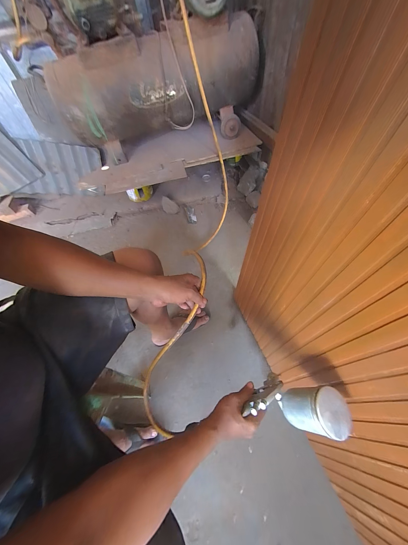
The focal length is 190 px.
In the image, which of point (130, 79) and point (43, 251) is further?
point (130, 79)

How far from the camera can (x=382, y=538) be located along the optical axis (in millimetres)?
429

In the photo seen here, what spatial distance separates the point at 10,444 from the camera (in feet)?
0.850

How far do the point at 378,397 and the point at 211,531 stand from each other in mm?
628

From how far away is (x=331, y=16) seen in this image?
22.7 cm

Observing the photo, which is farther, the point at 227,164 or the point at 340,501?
the point at 227,164

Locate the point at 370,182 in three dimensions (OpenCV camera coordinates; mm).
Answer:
(215, -117, 239)

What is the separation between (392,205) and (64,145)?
146.8 centimetres

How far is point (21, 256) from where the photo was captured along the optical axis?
0.296m

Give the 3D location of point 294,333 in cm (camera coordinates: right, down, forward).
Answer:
(24.7, 16.3, 51.9)

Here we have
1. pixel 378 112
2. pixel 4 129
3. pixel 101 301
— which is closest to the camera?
pixel 378 112

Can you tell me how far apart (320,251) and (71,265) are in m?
0.449

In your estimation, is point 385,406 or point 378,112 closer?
point 378,112

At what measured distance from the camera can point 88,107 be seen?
29.19 inches

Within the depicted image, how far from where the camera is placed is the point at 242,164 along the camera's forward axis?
3.948 feet

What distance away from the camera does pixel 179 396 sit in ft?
2.394

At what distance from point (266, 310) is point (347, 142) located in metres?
0.481

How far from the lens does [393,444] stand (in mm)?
331

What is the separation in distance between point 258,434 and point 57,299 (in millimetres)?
727

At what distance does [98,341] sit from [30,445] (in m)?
0.167

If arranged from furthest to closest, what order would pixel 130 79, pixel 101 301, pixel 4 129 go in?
1. pixel 4 129
2. pixel 130 79
3. pixel 101 301

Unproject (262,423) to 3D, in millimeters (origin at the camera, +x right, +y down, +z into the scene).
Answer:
(204, 513, 668)

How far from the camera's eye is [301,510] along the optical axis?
0.558 m
